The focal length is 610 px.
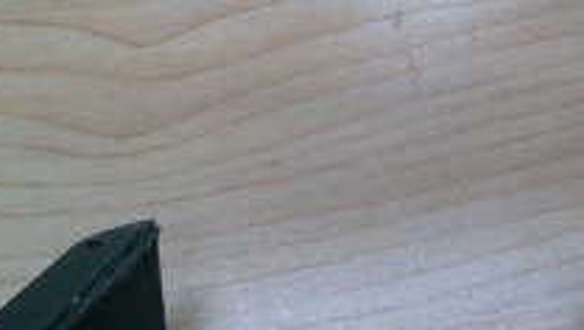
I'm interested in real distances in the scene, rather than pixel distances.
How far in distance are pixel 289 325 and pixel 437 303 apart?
2.6cm

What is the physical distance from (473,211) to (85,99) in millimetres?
83

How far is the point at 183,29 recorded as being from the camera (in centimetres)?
14.3

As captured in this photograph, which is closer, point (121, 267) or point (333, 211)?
point (121, 267)

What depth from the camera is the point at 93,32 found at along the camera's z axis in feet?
0.473

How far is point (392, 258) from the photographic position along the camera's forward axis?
4.24 inches

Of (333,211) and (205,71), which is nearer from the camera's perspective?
(333,211)

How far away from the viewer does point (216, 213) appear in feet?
0.380

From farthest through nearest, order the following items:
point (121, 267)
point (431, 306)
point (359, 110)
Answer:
1. point (359, 110)
2. point (431, 306)
3. point (121, 267)

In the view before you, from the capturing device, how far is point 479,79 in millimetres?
129

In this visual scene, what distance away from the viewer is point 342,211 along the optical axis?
0.374 feet

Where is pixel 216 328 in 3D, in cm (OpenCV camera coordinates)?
(-1.3, 2.8, 10.4)

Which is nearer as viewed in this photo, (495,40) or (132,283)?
(132,283)

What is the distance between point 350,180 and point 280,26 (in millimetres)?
44

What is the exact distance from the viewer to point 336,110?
0.417 feet

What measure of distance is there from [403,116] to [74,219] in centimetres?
6.7

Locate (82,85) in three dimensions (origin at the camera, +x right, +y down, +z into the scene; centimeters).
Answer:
(-4.4, -1.6, 13.6)

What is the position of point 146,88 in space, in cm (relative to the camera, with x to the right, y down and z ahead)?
(-3.0, -1.6, 13.4)

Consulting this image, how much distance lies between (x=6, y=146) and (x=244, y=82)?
0.049 meters

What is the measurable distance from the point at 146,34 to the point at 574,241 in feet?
0.331

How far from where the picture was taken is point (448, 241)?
10.9 cm

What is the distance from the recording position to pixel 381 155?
12.0 cm

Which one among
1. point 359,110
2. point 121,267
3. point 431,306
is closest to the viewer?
point 121,267
